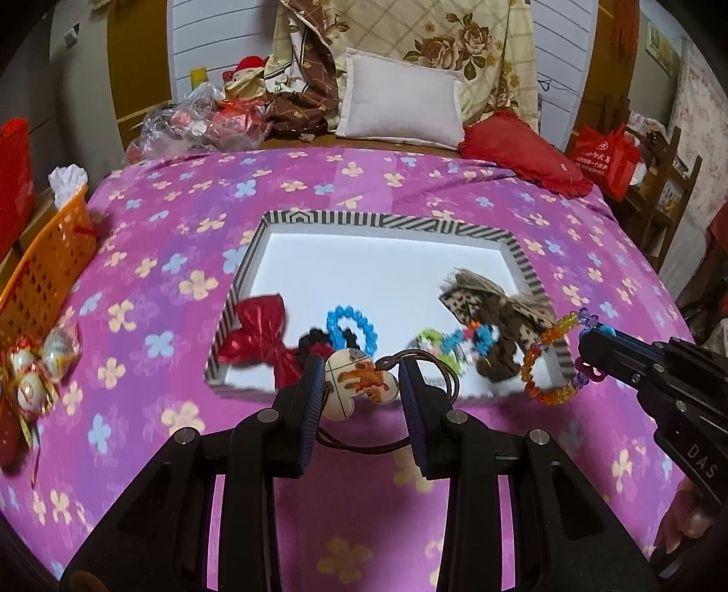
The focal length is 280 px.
is the white pillow @ column 402, row 109 further away than 40 cm from cam
Yes.

is the red bow @ column 257, row 339 further away than 10 cm from cam
Yes.

is the striped tray @ column 386, row 221 further away than 20 cm from cam
Yes.

is the red cushion @ column 523, row 152 further away than 95 cm from cam
No.

is the pink flowered bedspread @ column 182, row 191 further away than 100 cm from cam
No.

is point column 243, row 180 further away than 70 cm from cam
No.

What's the distance from my viewpoint to point column 579, row 349 (centimetres)?
The depth is 11.3 cm.

For the log: distance between the red bow @ column 257, row 339 and the pink flowered bedspread @ column 182, row 191 (centimetres)?
About 41.5 cm.

